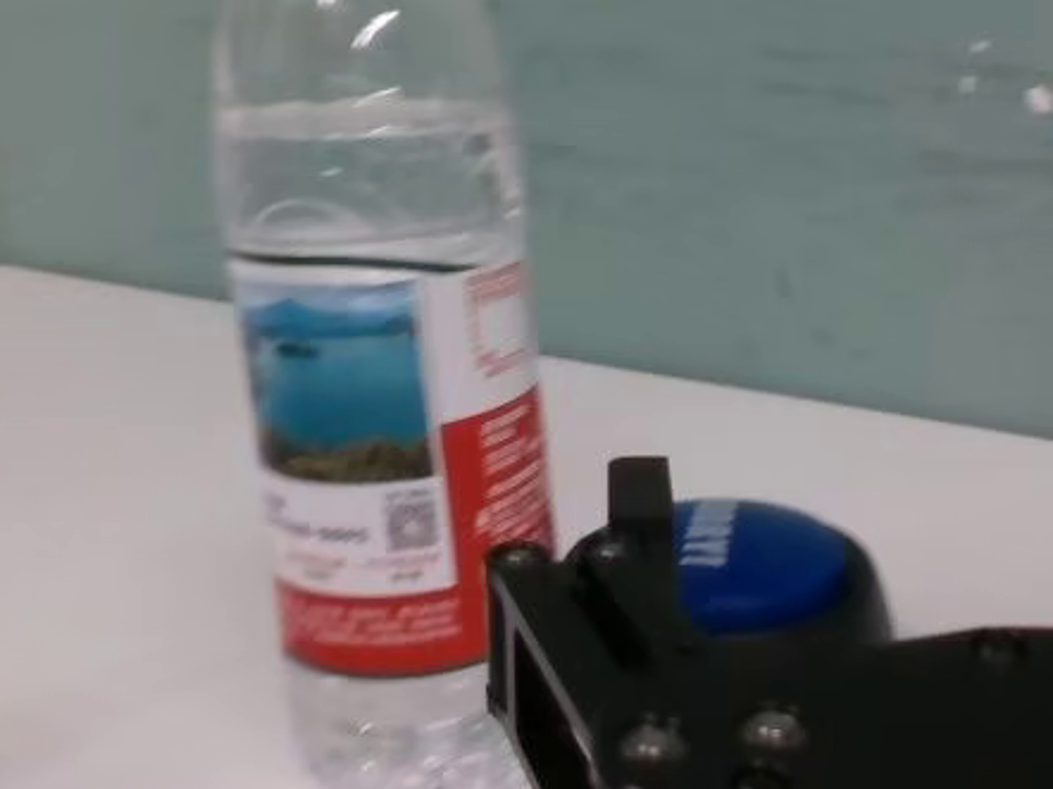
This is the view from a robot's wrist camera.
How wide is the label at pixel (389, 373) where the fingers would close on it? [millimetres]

The label at pixel (389, 373): about 59 millimetres.

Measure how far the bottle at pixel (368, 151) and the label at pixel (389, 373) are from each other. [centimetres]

Somewhere around 4.3 centimetres.

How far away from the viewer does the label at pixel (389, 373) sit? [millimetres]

About 283 millimetres from the camera.

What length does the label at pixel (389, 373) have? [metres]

Looks like 0.085 metres.

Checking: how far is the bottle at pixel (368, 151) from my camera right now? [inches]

About 10.9 inches from the camera.

